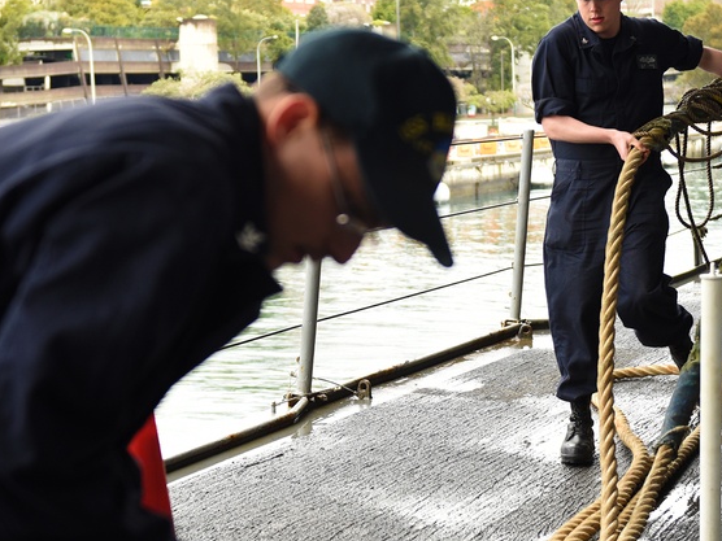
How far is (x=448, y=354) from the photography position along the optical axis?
257 inches

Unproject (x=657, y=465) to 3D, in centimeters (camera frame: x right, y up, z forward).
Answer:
(100, -66, 432)

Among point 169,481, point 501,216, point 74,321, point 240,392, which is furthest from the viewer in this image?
point 501,216

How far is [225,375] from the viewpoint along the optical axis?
24.0 metres

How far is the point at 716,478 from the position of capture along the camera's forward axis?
9.59 feet

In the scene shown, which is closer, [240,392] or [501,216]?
[240,392]

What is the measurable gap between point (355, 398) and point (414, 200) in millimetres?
4477

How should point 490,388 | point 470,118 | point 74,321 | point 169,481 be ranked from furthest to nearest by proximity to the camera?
point 470,118
point 490,388
point 169,481
point 74,321

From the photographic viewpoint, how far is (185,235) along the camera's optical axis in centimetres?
105

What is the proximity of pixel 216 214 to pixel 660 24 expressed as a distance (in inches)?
157

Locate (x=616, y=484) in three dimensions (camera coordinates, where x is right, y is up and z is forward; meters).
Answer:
(0.71, -0.60, 3.56)

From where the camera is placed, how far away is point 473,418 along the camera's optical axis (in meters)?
5.35

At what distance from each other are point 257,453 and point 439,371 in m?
1.63

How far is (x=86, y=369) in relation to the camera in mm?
1020

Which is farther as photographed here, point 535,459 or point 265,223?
point 535,459

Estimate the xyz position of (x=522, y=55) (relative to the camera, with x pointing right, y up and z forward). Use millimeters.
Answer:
(9064, 12127, 71677)

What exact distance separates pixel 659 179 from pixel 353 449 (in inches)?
60.4

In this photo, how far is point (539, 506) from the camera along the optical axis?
422 cm

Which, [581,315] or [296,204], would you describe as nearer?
[296,204]

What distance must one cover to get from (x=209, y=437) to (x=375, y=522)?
1057mm

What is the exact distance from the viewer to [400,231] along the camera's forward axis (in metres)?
1.30

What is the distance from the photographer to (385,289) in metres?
34.0

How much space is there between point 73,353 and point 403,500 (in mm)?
3355
